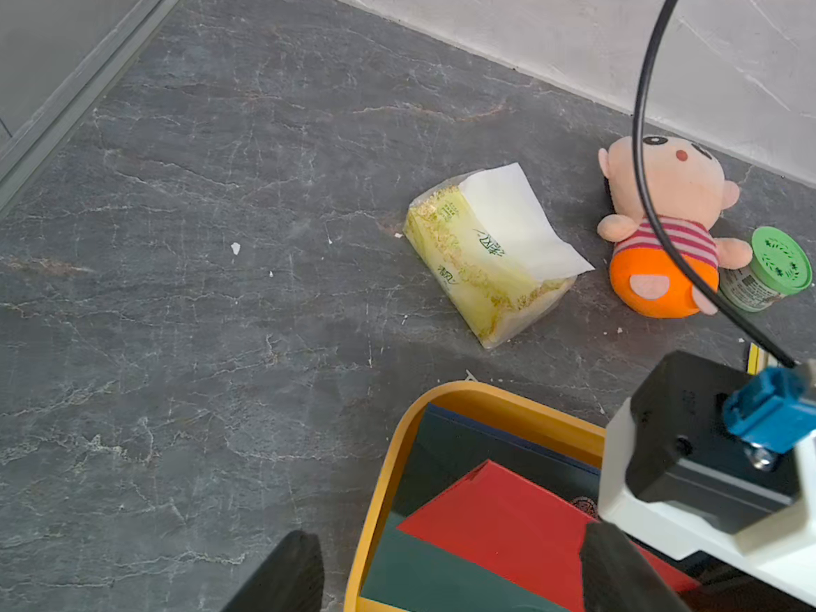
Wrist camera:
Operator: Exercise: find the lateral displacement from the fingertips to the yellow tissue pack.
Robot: Right: 0.026 metres.
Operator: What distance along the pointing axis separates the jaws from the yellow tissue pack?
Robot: 0.273 metres.
